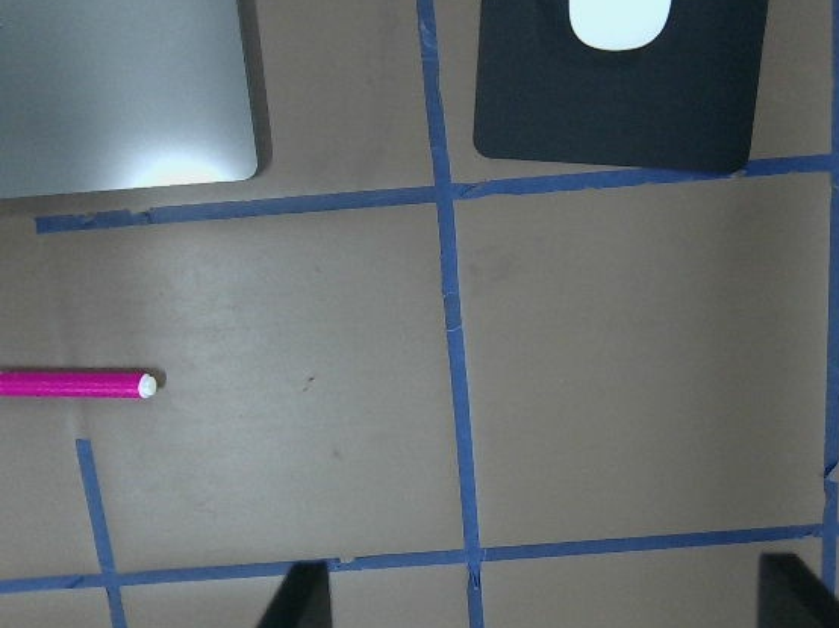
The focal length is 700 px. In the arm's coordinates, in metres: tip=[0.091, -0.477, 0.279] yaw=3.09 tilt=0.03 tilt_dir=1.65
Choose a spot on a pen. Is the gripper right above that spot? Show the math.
Pen: pixel (77, 385)
Going straight down, the gripper lands at: (509, 355)
Offset right in the image: about -0.267 m
Offset up in the image: about -0.011 m
Image right, in the arm's axes = (cos(yaw), sin(yaw)) = (cos(3.09), sin(3.09)) = (-0.999, 0.052)
Image up, in the arm's axes = (-sin(yaw), cos(yaw)) = (-0.052, -0.999)
Move = offset right * image right + offset up * image up = -0.267 * (-0.999, 0.052) + (-0.011) * (-0.052, -0.999) = (0.267, -0.003) m
New position = tip + move = (0.091, -0.477) + (0.267, -0.003) = (0.358, -0.480) m
Distance to move = sqrt(0.267^2 + (-0.003)^2) = 0.267 m
Lined up (within 0.02 m)? 0.267 >= 0.02, so no
